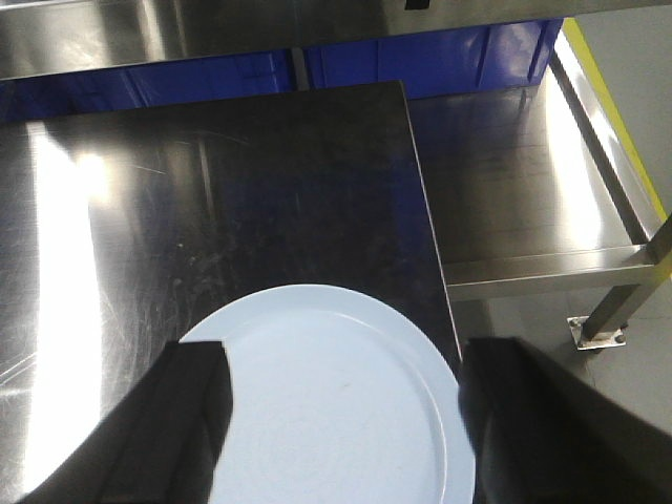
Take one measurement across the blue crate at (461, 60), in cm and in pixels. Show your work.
True size ≈ 43.5 cm
Endpoints: (309, 78), (551, 50)
Apparent size = √((551 - 309)² + (78 - 50)²) = 244 px
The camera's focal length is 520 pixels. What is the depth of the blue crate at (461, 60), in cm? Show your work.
Depth = focal length × true size / apparent size = 520 × 43.5 / 244 = 92.7 cm
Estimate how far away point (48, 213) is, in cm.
40.4
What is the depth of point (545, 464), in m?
0.078
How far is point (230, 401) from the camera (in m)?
0.111
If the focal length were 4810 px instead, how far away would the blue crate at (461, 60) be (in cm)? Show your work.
Depth = focal length × true size / apparent size = 4810 × 43.5 / 244 = 857.5 cm
